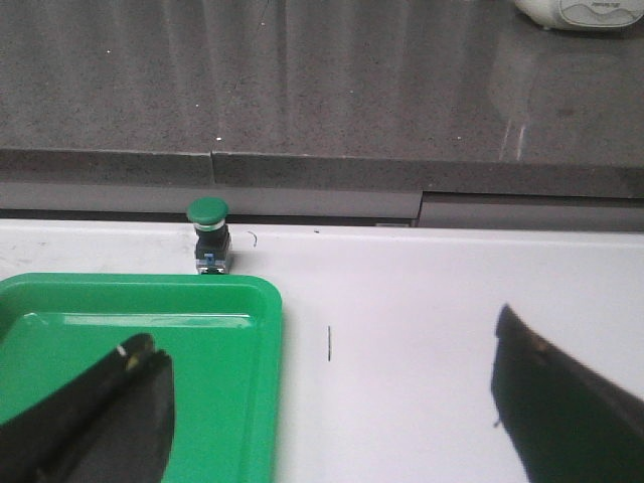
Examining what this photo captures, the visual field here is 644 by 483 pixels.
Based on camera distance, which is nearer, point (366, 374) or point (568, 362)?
point (568, 362)

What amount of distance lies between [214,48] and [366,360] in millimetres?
516

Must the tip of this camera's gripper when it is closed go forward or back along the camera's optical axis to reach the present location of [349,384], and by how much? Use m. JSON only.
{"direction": "forward", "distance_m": 0.289}

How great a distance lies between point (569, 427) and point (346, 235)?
1.539 ft

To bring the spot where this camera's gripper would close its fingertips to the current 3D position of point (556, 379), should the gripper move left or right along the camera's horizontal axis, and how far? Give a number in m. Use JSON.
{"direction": "right", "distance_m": 0.039}

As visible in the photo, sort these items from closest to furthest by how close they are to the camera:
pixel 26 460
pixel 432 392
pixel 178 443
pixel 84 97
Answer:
pixel 26 460 → pixel 178 443 → pixel 432 392 → pixel 84 97

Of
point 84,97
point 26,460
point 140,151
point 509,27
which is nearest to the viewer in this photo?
point 26,460

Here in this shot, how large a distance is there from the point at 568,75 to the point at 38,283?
27.00 inches

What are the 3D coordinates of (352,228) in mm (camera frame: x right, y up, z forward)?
(38, 1, 562)

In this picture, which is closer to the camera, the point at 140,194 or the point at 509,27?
the point at 140,194

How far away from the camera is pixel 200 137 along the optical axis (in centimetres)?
52.6

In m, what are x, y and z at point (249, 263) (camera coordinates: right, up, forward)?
(-0.073, -0.035, 0.516)

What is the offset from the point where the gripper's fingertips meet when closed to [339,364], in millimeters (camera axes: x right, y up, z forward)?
(14, -82, 303)

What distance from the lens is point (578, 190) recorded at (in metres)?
0.523

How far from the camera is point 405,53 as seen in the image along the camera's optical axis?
73.2cm

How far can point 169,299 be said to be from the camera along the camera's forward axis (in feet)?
1.475

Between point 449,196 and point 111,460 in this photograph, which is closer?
point 111,460

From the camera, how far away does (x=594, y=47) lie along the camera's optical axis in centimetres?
77.4

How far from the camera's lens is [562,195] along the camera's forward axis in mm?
531

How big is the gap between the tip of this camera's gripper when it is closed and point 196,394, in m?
0.310

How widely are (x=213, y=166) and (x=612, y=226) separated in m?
0.451

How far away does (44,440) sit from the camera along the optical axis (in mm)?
72

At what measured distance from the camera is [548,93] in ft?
2.100

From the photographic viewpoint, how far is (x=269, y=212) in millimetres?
569

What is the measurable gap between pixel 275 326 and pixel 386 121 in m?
0.280

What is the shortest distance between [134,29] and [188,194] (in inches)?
14.95

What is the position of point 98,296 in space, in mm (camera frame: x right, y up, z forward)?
(-198, -59, 447)
